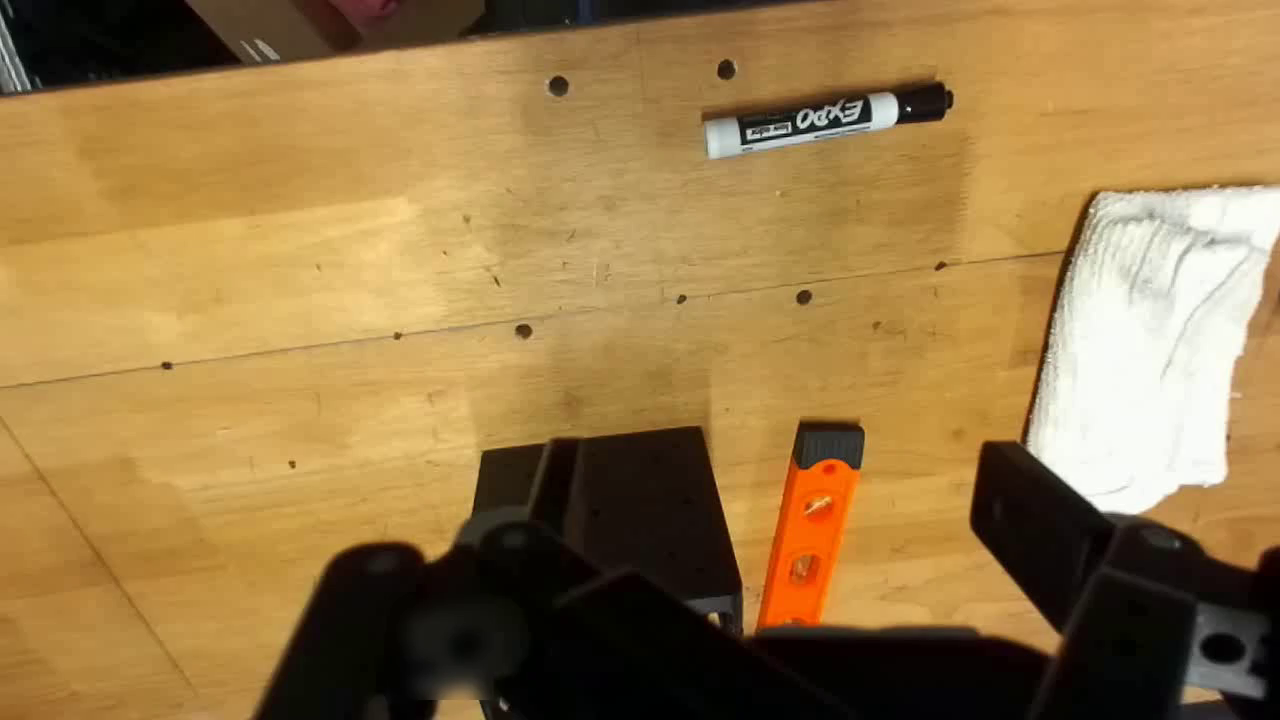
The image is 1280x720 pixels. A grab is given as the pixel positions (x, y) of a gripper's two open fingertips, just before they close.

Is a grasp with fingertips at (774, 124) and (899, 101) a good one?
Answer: No

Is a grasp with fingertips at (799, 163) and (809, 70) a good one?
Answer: Yes

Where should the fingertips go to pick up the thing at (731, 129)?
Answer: [[823, 74], [824, 153]]

